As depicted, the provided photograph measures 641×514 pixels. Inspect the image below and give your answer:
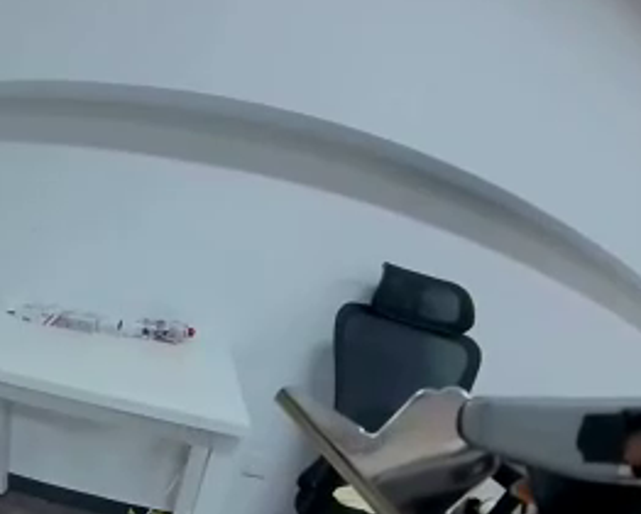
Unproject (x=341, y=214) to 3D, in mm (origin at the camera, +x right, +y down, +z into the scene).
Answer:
(68, -139, 1306)

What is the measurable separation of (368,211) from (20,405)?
1412 mm

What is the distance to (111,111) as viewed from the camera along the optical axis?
1.097 m

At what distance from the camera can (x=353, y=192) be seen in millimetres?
1321

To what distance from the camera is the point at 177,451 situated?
1108 millimetres

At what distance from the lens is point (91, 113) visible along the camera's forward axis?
3.537ft

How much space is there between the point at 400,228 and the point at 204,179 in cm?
66.5

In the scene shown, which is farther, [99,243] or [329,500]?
[99,243]

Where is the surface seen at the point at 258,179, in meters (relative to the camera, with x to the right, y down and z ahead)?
(-0.188, -0.250, 1.228)

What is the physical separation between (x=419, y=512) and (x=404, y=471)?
24mm

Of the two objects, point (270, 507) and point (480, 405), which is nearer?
point (480, 405)

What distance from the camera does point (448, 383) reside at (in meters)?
1.229

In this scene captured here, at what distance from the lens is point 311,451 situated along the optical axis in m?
1.272

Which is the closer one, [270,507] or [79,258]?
[79,258]

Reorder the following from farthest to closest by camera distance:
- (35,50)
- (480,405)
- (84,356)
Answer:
1. (35,50)
2. (84,356)
3. (480,405)

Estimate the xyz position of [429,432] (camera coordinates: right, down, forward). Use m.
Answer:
(0.063, 0.088, 0.195)

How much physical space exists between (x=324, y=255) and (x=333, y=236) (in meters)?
0.072

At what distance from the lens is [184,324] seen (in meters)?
1.090

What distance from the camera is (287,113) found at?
1134 millimetres

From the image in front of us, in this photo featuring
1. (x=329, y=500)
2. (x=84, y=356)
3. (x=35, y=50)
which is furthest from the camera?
(x=35, y=50)

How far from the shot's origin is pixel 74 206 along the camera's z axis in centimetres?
104.6

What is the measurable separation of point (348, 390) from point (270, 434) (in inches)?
14.26

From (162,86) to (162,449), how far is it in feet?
3.894
